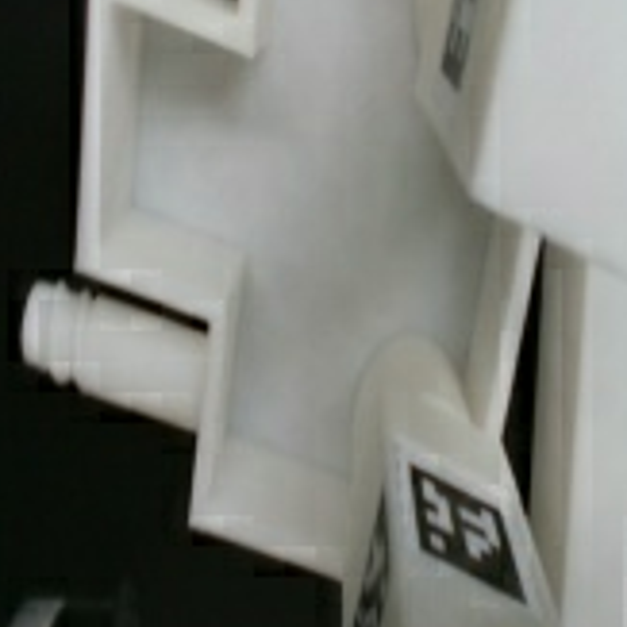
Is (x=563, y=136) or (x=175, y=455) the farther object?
(x=175, y=455)

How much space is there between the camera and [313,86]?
6.32 inches

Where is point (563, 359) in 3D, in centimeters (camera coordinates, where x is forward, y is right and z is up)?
(15.1, 6.3, -0.7)

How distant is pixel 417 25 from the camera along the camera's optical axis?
15.3 centimetres

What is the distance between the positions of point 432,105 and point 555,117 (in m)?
0.043

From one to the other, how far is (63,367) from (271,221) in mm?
57

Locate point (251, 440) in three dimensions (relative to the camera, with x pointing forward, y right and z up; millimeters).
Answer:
(179, -18, -21)

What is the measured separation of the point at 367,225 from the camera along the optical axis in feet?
0.546

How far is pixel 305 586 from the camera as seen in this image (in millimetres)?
187

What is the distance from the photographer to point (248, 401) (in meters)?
0.177

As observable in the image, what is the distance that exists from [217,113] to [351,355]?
0.053 metres

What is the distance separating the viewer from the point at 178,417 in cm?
16.1

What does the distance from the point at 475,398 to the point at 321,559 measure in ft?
0.153

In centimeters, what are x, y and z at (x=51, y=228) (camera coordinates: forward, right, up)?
(17.1, -7.1, 1.3)

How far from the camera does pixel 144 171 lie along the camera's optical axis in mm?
166

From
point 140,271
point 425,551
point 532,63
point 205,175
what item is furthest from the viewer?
point 205,175

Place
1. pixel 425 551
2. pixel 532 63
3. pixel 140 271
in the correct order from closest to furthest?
pixel 532 63, pixel 425 551, pixel 140 271

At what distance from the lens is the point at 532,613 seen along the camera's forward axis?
10.6 cm

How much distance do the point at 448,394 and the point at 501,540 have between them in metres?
0.038

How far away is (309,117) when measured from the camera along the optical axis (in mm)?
162

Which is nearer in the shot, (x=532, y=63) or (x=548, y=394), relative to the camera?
(x=532, y=63)

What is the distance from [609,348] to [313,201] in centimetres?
7.8
